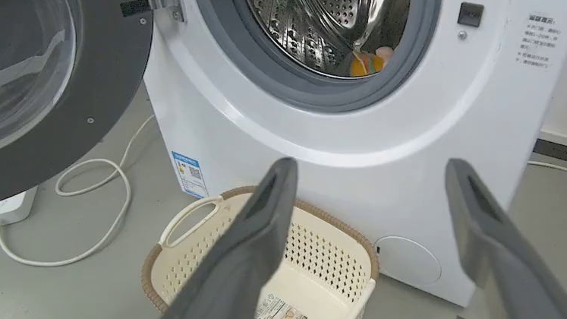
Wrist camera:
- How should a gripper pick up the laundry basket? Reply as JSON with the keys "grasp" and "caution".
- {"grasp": "Close the jaws on the rim or the looped handle", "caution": "Lift slowly and keep it level so nothing inside falls out"}
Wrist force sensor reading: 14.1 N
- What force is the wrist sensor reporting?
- The wrist sensor is reporting a force of 14.1 N.
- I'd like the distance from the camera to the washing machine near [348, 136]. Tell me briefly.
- The distance from the camera to the washing machine near [348, 136] is 51.8 cm.
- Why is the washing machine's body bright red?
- It's white, not red.
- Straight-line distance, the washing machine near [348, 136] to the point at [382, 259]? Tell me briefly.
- The straight-line distance between the washing machine near [348, 136] and the point at [382, 259] is 23.1 cm.
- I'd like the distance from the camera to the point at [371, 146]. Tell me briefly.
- The point at [371, 146] lies at roughly 50.3 cm from the camera.
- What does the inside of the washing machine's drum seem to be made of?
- Shiny metal, likely stainless steel.
